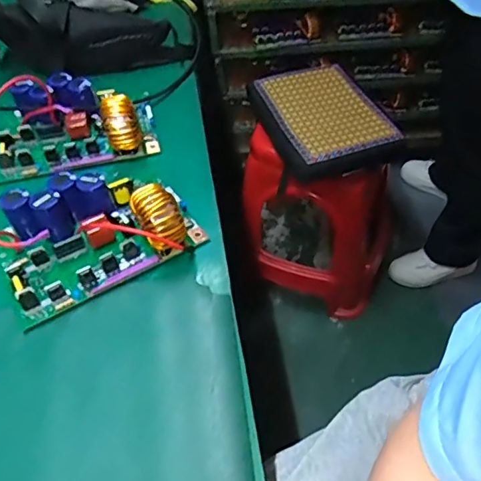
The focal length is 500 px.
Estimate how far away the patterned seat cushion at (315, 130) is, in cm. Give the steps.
Opposite edges: (247, 87), (403, 146)
Real size ≈ 36.2 cm
Size in pixels = √((403 − 247)² + (146 − 87)²) = 167 px
Depth = focal length × real size / size in pixels = 500 × 36.2 / 167 = 108.4 cm
